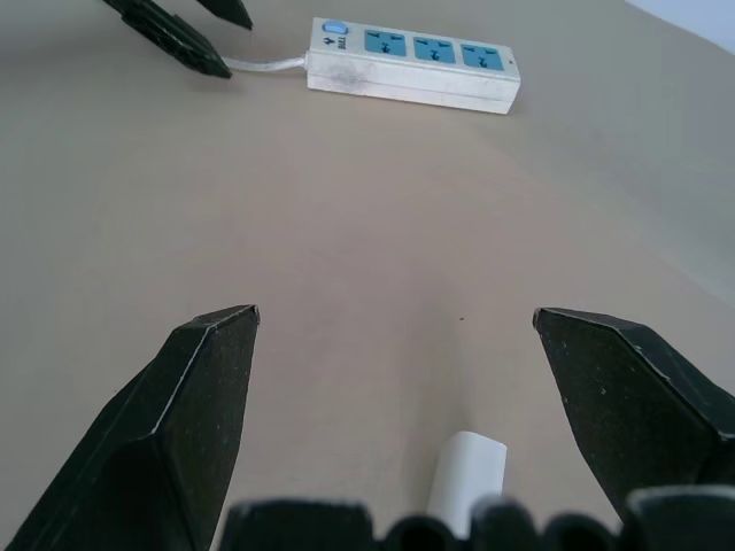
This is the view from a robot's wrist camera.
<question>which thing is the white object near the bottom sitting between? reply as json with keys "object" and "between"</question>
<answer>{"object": "white object", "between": "the two black gripper jaws"}</answer>
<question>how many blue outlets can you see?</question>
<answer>three</answer>
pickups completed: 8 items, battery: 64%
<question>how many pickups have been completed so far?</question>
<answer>8 items have been picked up so far.</answer>
<question>How far is the point at (309, 64) away from the point at (464, 481) in cm? Answer in JSON.</question>
<answer>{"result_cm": 32.0}</answer>
<question>How far back from the lens is the point at (155, 411) in cm? Answer in JSON.</question>
<answer>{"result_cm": 6.0}</answer>
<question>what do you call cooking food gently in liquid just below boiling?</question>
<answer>simmering</answer>
<question>Tell me the distance from the viewpoint to the point at (362, 378). Measure in cm. Answer in JSON.</question>
<answer>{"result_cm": 24.0}</answer>
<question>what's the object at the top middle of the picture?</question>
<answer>a white power strip</answer>
